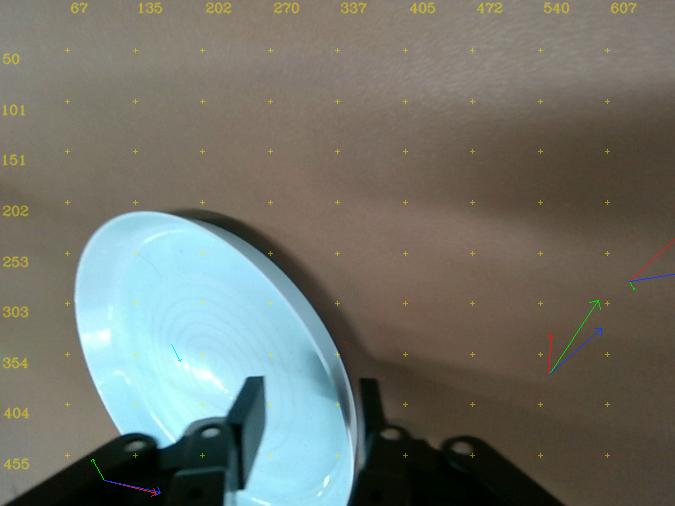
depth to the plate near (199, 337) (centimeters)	21
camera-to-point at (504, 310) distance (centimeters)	13
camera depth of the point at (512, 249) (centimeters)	13
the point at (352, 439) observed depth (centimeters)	16
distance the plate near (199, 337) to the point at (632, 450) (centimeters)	19
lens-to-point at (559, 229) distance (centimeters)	12
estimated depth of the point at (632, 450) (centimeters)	13
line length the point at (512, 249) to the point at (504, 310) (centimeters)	2
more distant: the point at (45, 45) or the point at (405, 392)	point at (45, 45)
